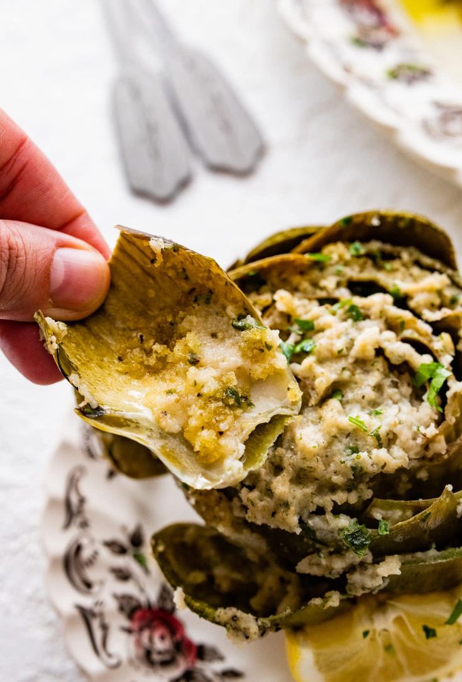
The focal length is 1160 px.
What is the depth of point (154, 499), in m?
0.321
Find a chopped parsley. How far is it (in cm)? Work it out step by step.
Location: (434, 379)
Edges: (430, 362), (438, 411)
Apparent size = sqrt((438 - 430)**2 + (411 - 362)**2) = 50 px
Real size ~ 1.1 cm
Depth = focal length * real size / apparent size = 1160 * 1.1 / 50 = 25.5 cm
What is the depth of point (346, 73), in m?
0.366
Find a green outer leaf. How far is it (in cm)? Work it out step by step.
Location: (154, 320)
Edges: (109, 263), (240, 478)
Apparent size = sqrt((240 - 109)**2 + (478 - 263)**2) = 252 px
Real size ~ 5.4 cm
Depth = focal length * real size / apparent size = 1160 * 5.4 / 252 = 24.9 cm
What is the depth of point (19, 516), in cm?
34.7
